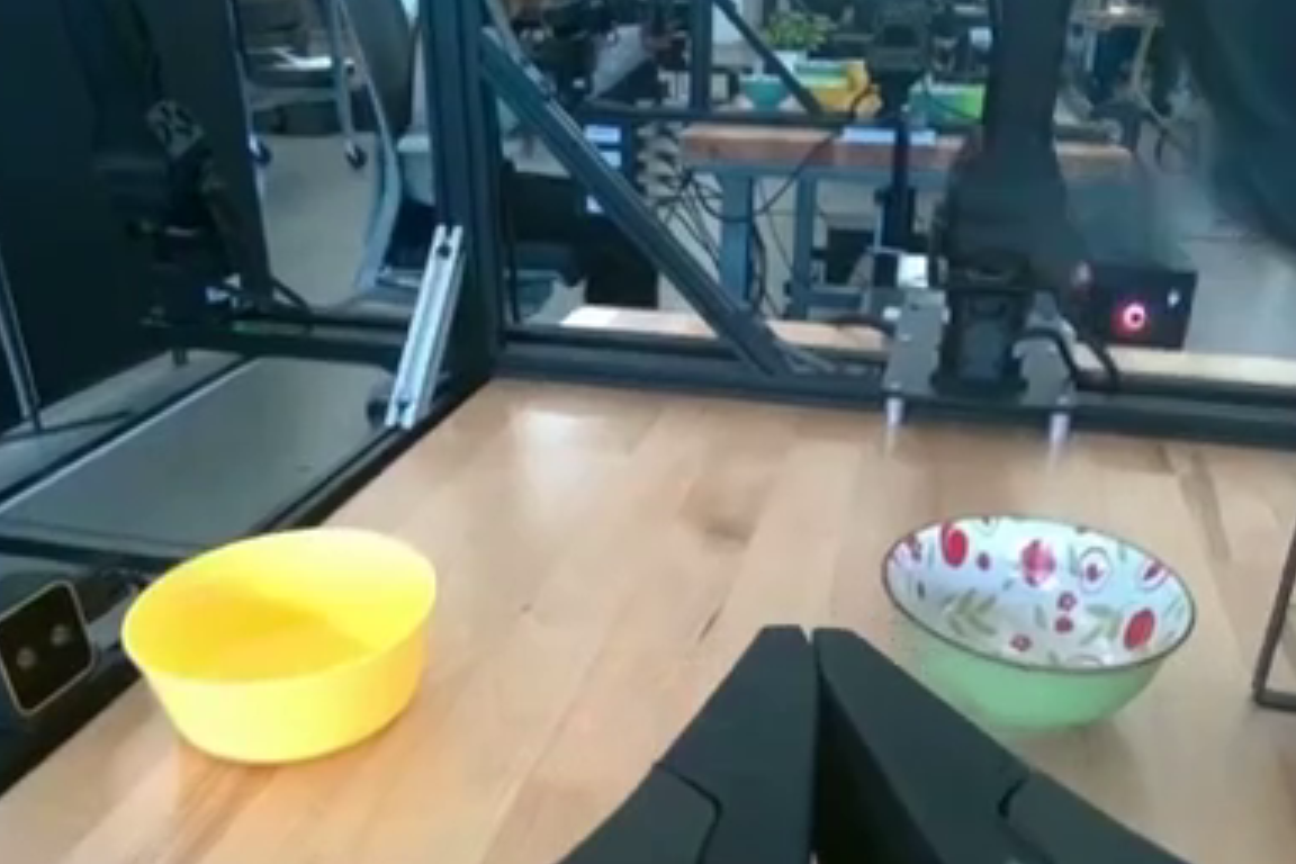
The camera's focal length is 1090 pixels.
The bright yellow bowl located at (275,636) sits 485 millimetres from the camera.
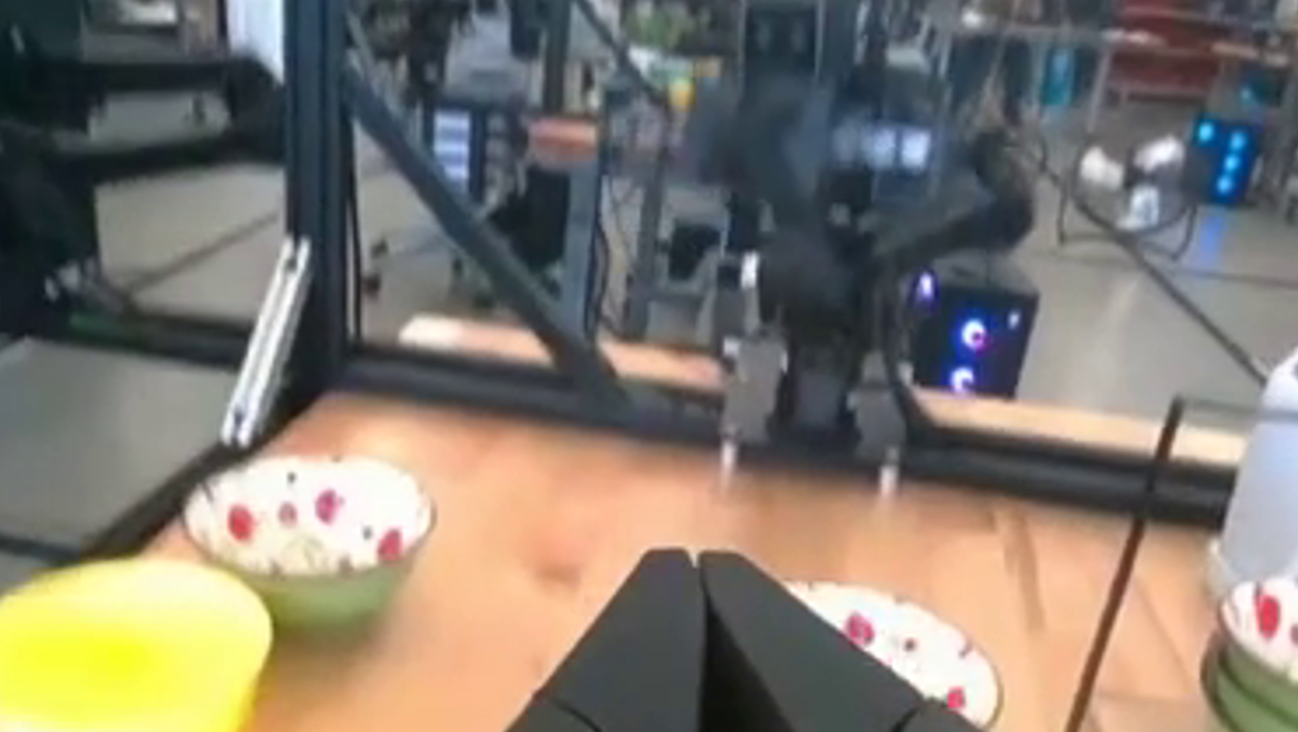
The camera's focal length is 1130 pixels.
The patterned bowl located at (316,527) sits 604 millimetres from the camera.
